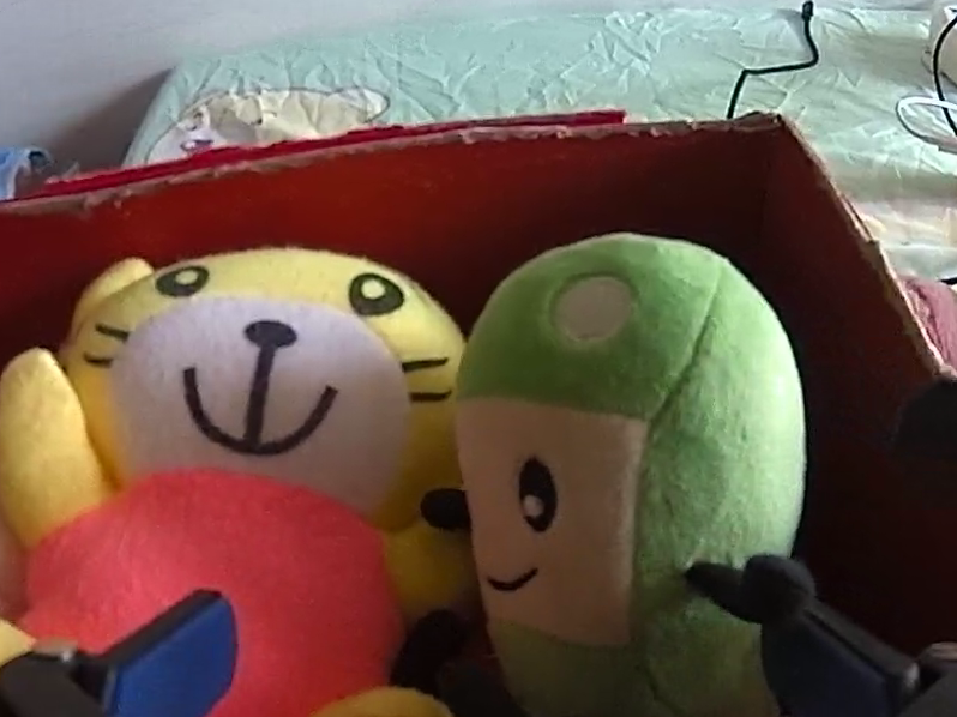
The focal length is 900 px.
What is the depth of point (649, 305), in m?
0.161
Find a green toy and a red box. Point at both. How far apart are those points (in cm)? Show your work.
Green toy: pixel (631, 425), depth ≈ 15.6 cm
Red box: pixel (464, 203), depth ≈ 27.2 cm
Difference across the image ≈ 7.2 cm
Depth difference = 27.2 - 15.6 = 11.6 cm
Total distance = √(difference across the image² + depth difference²) = √(7.2² + 11.6²) = 13.7 cm
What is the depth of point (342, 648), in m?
0.182
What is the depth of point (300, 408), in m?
0.207
